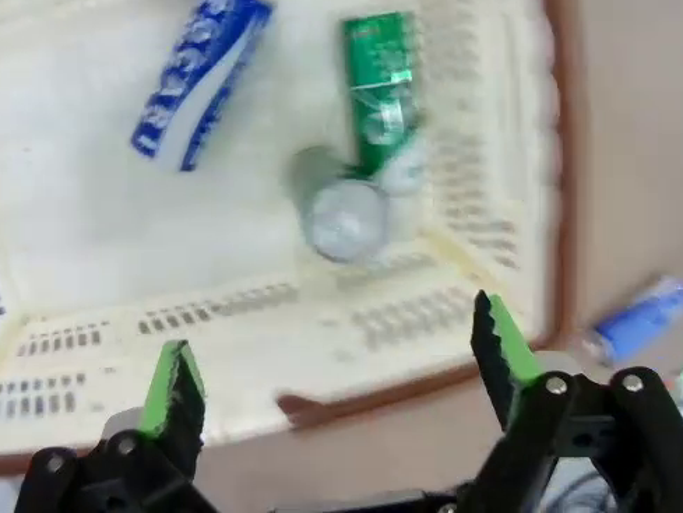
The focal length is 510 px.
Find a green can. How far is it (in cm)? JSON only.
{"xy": [375, 81], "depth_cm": 34.1}
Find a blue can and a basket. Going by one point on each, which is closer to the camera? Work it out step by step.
Blue can: at (200, 74), depth: about 32.3 cm
Basket: at (482, 24), depth: about 25.3 cm
Compare the depths: 25.3 < 32.3
Answer: basket
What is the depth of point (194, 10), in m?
0.356
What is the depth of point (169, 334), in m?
0.338
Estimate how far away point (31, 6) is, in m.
0.270
